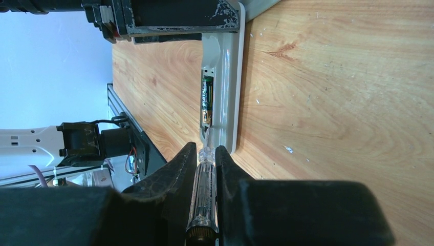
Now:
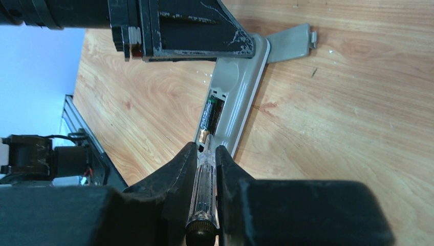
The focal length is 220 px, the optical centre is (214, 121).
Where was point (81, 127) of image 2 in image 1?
[122, 111]
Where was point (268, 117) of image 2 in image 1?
[287, 62]
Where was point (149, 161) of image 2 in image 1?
[178, 133]
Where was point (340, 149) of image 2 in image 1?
[379, 84]
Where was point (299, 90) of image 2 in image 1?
[320, 20]
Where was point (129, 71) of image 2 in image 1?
[150, 47]
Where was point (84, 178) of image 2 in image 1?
[130, 156]
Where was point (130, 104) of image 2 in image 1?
[156, 80]
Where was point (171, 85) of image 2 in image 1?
[187, 51]
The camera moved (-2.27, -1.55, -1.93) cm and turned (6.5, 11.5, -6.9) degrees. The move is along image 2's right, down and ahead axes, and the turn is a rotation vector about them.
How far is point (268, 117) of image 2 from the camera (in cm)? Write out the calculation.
Same point in image 1: (287, 62)
Lens distortion: small
Without the rotation = (287, 62) rotated by (-6.5, -11.5, 6.9) degrees = (244, 96)
Parallax in x = 244 - 268 = -24 px
Pixels from centre = 244 - 214 = 30 px
Depth = (focal length * move right - pixels from centre * move ahead) / parallax = (220 * (-2.27) - 30 * (-1.93)) / (-24) = (-499.4 - (-57.9)) / (-24) = -441.5 / (-24) = 18.4 cm
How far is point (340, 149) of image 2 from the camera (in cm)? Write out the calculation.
Same point in image 1: (379, 84)
Lens distortion: small
Without the rotation = (379, 84) rotated by (-6.5, -11.5, 6.9) degrees = (319, 127)
Parallax in y = 127 - 149 = -22 px
Pixels from centre = 127 - 121 = 6 px
Depth = (focal length * move down - pixels from centre * move ahead) / parallax = (220 * (-1.55) - 6 * (-1.93)) / (-22) = (-341 - (-11.58)) / (-22) = -329.42 / (-22) = 15.0 cm
